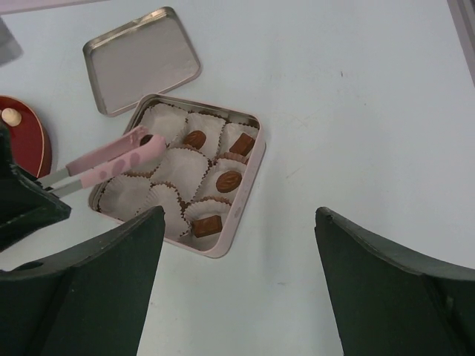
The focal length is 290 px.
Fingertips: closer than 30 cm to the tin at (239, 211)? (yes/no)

yes

